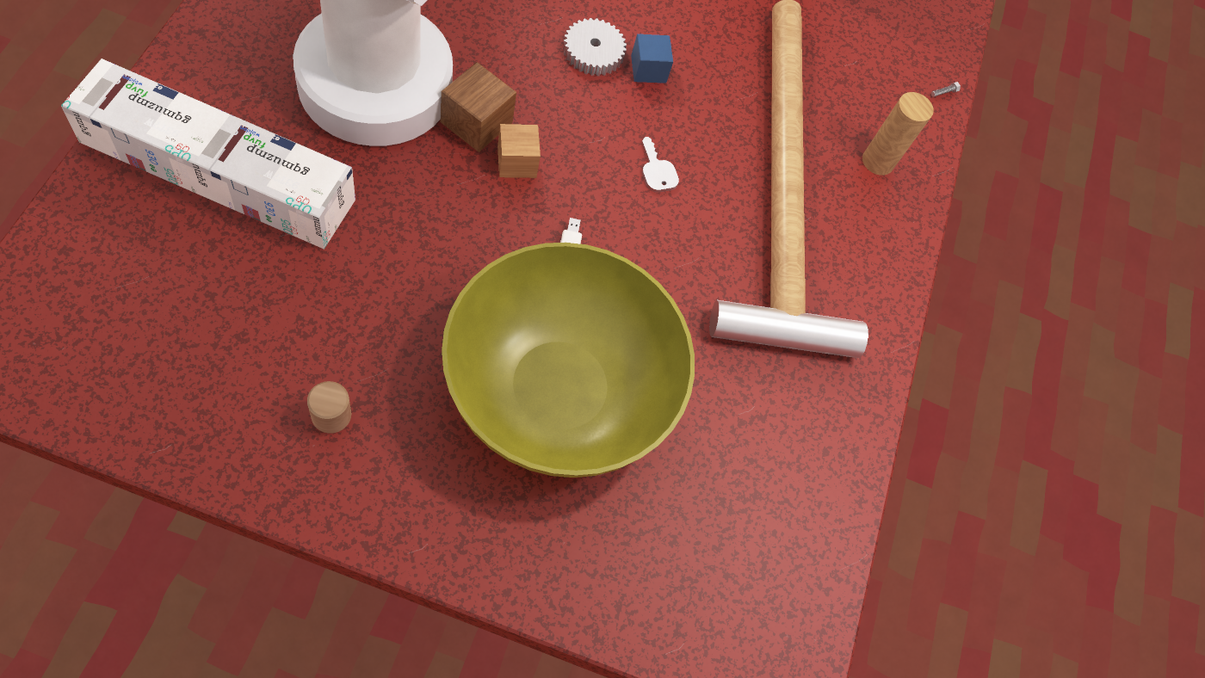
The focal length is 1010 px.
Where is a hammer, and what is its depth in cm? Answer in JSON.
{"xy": [787, 223], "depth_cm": 75.4}
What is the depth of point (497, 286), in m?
0.678
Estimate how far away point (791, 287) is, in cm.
72.9
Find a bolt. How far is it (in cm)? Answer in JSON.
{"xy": [946, 89], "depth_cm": 86.4}
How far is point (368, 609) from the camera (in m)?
1.379
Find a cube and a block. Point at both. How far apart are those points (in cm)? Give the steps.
Cube: pixel (651, 58), depth ≈ 79.8 cm
Block: pixel (477, 106), depth ≈ 73.6 cm
Difference across the image ≈ 14.1 cm
Depth difference = 79.8 - 73.6 = 6.2 cm
Straight-line distance = sqrt(difference across the image^2 + depth difference^2) = sqrt(14.1^2 + 6.2^2) = 15.4 cm
